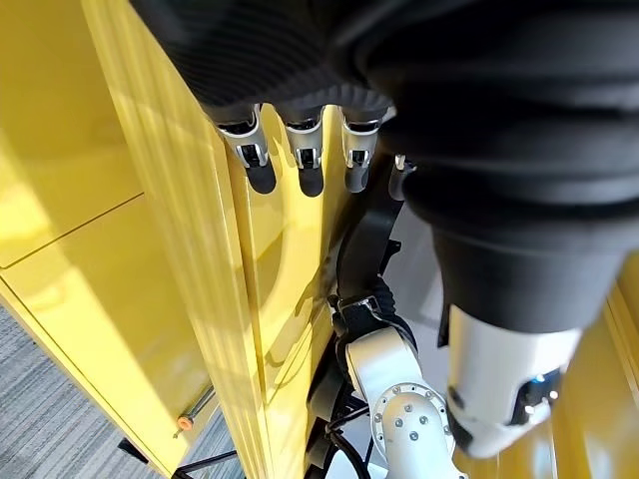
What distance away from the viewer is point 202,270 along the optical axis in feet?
0.62

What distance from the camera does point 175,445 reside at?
2.856 ft

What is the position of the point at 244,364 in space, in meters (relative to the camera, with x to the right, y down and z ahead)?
(-0.064, 0.083, 0.242)

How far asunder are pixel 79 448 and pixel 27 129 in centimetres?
86.6

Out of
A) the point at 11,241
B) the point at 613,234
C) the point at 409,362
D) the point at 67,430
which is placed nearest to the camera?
the point at 613,234

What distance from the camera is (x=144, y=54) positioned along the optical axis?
0.12 metres

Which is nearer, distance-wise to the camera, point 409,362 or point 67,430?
point 409,362

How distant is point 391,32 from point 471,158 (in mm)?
23

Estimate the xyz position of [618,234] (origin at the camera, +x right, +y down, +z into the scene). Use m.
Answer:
(0.044, -0.004, 0.047)

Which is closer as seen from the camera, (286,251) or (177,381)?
(286,251)

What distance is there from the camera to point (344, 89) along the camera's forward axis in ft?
0.26

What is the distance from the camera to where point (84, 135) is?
45.5 centimetres

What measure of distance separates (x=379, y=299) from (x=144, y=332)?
1.891 ft

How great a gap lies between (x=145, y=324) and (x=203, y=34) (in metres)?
0.72

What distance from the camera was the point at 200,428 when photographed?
942 mm

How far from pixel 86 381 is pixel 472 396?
2.285 feet

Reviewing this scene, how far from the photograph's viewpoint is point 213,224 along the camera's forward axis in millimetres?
157

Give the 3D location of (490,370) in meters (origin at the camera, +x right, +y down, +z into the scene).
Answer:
(0.037, 0.025, 0.070)

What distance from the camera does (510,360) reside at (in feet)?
0.22

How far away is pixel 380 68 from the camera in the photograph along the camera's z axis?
0.177 ft

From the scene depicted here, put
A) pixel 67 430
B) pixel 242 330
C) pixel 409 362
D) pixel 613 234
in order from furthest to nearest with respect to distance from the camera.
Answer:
pixel 67 430 → pixel 409 362 → pixel 242 330 → pixel 613 234

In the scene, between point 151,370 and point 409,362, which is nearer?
point 409,362

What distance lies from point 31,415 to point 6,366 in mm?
151
